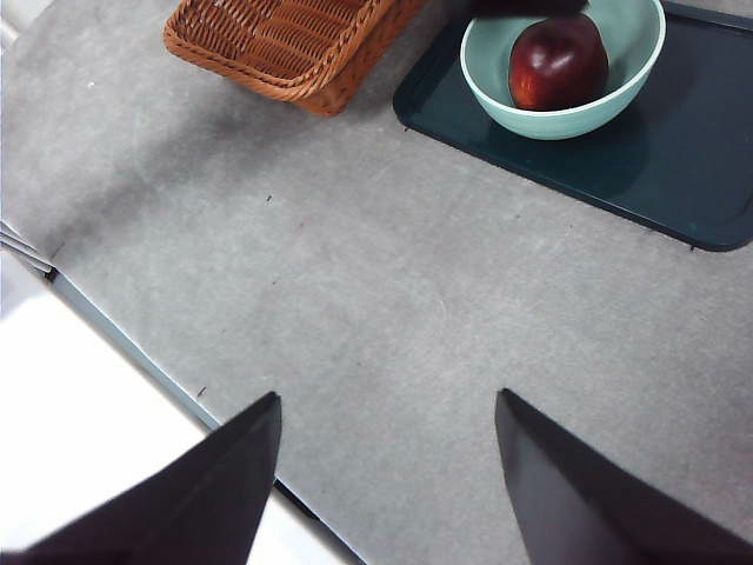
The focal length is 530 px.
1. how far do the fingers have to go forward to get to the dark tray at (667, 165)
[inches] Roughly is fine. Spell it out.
nine inches
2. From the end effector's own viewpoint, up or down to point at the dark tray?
up
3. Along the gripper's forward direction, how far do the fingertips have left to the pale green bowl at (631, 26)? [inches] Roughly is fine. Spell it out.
eleven inches
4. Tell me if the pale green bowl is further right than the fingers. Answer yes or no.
yes
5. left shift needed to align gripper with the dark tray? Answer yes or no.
no
